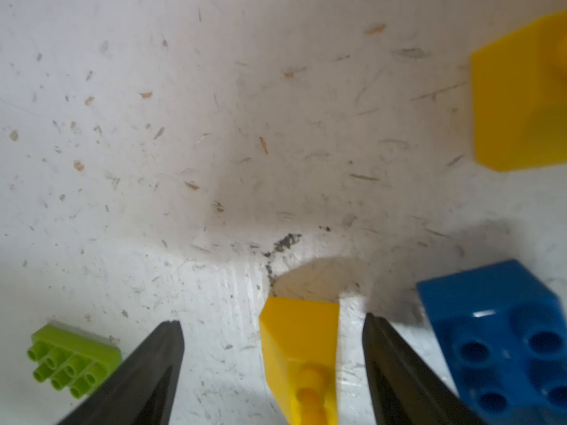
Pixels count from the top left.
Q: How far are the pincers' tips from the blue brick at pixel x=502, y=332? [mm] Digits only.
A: 71
